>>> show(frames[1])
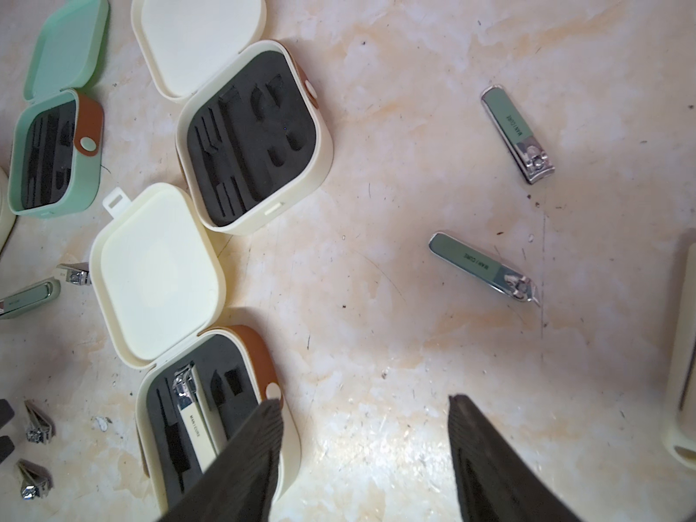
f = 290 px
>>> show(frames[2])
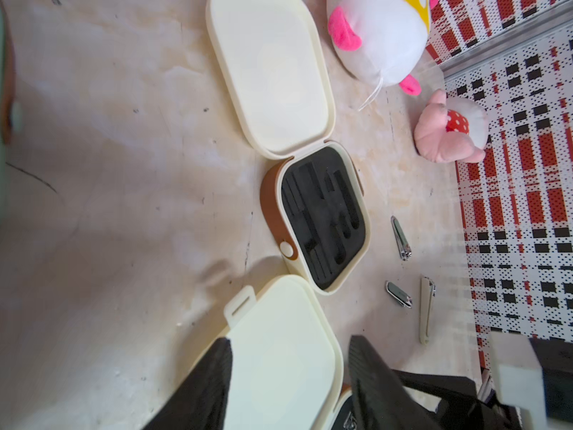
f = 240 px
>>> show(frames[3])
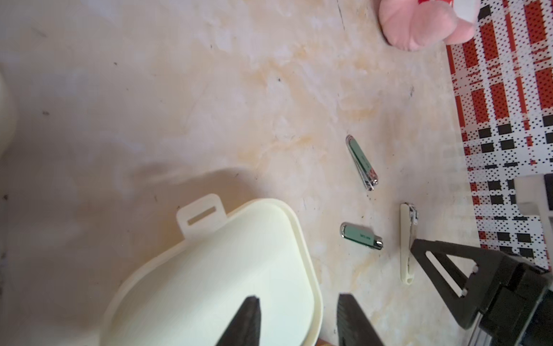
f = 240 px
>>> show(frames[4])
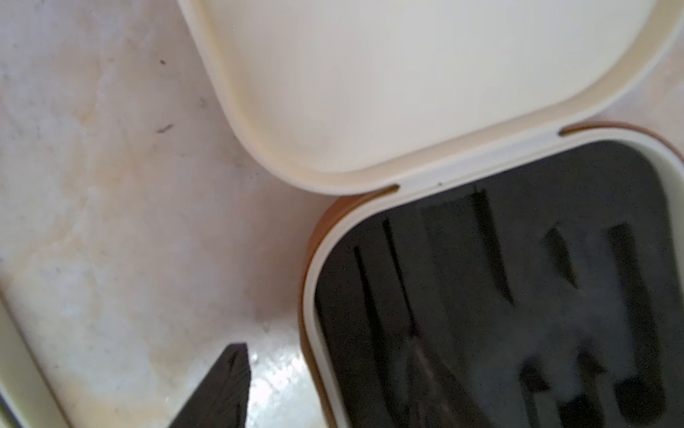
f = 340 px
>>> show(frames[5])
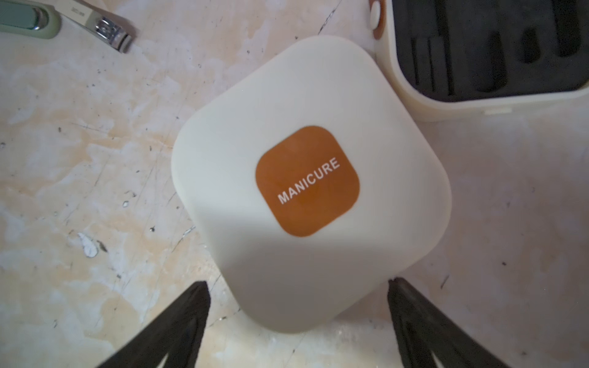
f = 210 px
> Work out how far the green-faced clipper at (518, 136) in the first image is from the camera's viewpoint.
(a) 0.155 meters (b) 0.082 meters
a
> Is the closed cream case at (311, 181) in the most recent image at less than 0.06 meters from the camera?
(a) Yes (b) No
b
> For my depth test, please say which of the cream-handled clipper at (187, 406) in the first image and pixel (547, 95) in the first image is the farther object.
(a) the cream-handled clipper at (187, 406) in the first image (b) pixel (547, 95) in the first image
a
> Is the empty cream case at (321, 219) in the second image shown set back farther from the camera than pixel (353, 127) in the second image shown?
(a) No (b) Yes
a
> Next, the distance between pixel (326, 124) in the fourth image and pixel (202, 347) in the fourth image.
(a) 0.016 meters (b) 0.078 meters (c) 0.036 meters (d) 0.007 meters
b
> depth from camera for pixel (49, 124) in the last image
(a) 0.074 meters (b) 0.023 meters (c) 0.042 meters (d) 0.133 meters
d
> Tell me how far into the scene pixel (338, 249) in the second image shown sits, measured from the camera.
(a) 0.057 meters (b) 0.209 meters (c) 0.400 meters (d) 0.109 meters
b
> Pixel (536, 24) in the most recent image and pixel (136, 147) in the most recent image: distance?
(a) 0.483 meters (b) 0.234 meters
b
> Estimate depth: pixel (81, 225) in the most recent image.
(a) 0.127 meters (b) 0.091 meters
a
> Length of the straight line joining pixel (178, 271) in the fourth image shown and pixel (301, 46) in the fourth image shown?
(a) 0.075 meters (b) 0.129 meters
a
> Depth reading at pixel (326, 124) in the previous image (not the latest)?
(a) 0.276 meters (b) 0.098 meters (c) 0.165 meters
b
